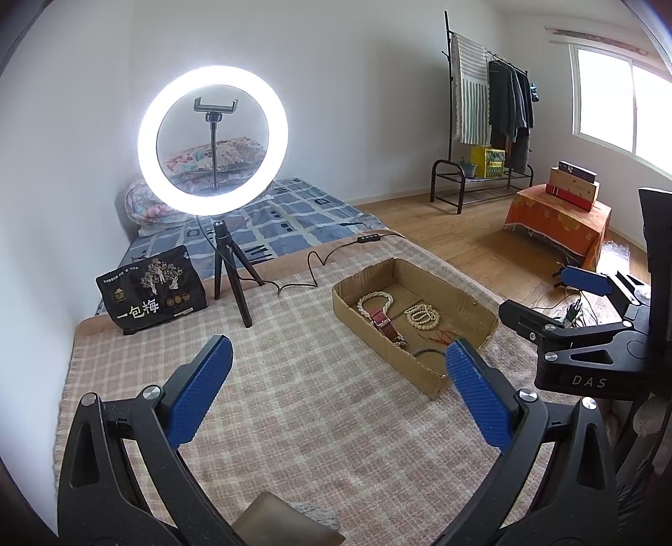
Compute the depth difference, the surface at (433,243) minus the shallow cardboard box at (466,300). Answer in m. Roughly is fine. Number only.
1.00
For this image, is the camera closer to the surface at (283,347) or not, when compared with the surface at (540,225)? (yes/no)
Yes.
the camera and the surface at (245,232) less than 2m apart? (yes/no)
Yes.
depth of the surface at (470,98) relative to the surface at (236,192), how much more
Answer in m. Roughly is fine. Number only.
1.10
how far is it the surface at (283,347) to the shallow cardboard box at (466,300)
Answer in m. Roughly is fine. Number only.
0.33
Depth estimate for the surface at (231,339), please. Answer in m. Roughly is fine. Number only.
0.43
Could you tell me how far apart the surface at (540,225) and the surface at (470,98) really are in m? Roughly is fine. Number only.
1.11
